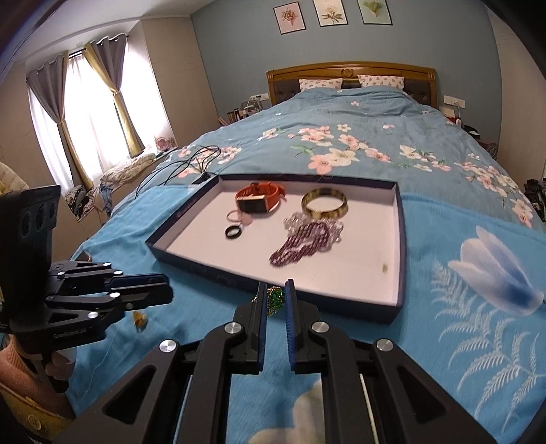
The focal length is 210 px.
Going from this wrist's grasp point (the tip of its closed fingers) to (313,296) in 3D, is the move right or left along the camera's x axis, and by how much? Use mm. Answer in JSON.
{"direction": "right", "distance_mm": 28}

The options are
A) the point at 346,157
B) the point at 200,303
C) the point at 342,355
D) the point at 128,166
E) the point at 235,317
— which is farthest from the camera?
the point at 128,166

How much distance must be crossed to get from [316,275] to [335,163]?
38.7cm

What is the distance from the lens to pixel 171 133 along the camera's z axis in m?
2.062

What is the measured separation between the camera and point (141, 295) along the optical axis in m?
0.131

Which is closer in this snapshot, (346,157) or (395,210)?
(395,210)

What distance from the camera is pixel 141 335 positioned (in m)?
0.173

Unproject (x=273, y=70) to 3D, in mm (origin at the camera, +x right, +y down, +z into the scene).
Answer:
(-11, -1878, 1820)

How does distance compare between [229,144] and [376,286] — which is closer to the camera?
[376,286]

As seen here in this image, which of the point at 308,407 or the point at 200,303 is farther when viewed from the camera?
the point at 200,303

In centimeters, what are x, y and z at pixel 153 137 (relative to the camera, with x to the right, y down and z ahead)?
(-152.8, -125.5, 211.8)

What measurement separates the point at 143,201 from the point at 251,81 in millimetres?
2404

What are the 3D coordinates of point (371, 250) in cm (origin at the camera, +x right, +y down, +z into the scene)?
(10.2, 1.5, 20.3)

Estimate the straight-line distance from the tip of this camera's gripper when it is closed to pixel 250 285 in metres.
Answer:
0.059

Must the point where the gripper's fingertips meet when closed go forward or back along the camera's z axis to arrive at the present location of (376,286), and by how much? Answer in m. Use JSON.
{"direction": "forward", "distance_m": 0.043}

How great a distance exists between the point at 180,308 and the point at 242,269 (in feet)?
0.263

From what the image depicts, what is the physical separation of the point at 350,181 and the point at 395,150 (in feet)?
1.752

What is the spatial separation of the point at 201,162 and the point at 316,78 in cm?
164.3

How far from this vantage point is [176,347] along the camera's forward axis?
0.065 metres

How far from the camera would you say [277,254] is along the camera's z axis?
224 mm

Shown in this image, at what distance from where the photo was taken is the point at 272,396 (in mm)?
120

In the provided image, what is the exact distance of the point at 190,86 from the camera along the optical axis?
2013 millimetres

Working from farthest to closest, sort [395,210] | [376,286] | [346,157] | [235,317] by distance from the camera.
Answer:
[346,157] → [395,210] → [376,286] → [235,317]

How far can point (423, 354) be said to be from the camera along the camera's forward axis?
113mm

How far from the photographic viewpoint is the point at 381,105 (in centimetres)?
118.4

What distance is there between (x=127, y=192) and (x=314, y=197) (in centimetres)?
216.9

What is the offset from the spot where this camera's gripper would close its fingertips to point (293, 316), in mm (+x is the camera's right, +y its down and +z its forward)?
(7, -1, -41)
